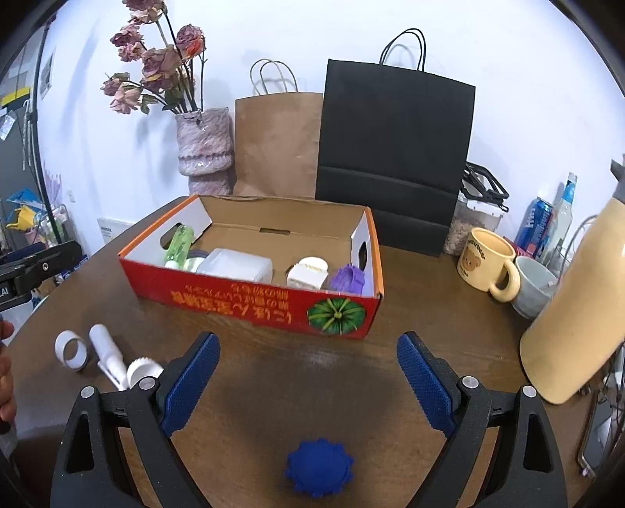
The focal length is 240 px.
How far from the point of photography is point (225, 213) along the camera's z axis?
433 mm

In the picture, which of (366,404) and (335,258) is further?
(335,258)

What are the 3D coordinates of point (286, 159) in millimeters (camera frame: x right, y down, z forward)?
(-43, -206, 431)

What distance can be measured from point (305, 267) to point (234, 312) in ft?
0.32

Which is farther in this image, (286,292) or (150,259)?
(150,259)

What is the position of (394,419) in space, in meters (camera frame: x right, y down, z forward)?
(0.078, 0.140, 0.176)

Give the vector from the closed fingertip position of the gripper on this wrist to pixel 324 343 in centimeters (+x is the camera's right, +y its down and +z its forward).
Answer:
(1.5, 4.7, 11.9)

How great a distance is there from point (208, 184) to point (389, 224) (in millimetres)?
389

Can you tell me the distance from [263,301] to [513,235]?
59.0cm

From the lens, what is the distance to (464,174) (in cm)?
33.0

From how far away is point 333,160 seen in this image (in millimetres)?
374

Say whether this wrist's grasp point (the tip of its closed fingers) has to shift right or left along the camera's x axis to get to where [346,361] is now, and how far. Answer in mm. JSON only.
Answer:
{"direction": "right", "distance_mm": 38}

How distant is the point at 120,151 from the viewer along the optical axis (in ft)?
1.98

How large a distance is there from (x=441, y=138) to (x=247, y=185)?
1.317ft

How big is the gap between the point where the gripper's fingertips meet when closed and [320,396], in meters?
0.11

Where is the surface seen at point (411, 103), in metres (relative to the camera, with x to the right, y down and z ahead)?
(0.158, -0.251, 0.284)

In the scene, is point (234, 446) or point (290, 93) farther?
point (290, 93)

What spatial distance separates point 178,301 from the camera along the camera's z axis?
0.26 m

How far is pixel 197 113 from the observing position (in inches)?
14.42

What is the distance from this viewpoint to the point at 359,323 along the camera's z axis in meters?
0.23

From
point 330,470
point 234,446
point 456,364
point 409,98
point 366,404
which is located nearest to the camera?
point 330,470

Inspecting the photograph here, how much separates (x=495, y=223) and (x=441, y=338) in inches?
10.45

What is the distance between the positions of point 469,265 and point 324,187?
0.28 m

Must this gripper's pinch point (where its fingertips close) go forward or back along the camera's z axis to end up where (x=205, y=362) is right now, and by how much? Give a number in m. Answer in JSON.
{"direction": "back", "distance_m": 0.038}

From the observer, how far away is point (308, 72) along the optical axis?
0.37m

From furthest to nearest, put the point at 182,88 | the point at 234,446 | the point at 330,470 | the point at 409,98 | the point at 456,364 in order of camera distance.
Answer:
1. the point at 182,88
2. the point at 409,98
3. the point at 456,364
4. the point at 234,446
5. the point at 330,470

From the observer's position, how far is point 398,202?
378 mm
